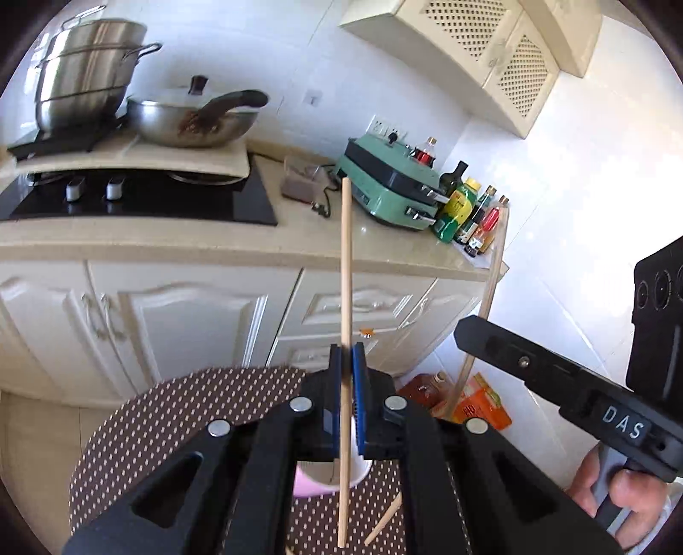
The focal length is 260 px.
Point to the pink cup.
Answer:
[318, 480]

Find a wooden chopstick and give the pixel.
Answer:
(345,265)

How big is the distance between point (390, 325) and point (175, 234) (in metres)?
0.636

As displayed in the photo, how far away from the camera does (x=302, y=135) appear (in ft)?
2.656

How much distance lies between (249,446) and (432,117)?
1.210 meters

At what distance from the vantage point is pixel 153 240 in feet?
1.024

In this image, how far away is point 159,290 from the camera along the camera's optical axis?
1.236 feet

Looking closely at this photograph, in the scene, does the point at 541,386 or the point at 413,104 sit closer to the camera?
the point at 541,386

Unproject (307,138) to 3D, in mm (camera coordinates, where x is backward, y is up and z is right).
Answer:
(-824, 521, -131)

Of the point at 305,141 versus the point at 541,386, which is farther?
the point at 305,141

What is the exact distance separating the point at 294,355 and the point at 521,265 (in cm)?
86.1

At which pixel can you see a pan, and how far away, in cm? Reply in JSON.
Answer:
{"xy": [192, 119], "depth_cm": 32.3}

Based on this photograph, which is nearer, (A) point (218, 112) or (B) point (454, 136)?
(A) point (218, 112)

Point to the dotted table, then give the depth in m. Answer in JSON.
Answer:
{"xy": [162, 419], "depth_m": 0.227}

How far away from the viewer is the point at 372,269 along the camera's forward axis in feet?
1.803

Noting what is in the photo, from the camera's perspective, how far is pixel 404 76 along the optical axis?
0.741 meters

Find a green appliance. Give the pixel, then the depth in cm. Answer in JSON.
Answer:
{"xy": [388, 188], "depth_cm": 62.7}

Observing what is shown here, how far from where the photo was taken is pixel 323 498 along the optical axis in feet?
0.784

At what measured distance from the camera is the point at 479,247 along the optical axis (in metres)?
0.842

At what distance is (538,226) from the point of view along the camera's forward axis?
0.760m

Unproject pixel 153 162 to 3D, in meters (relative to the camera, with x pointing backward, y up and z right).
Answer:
(-0.329, 0.213, -0.330)

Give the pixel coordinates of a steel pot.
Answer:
[81,77]

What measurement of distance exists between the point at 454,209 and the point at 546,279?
1.424 feet
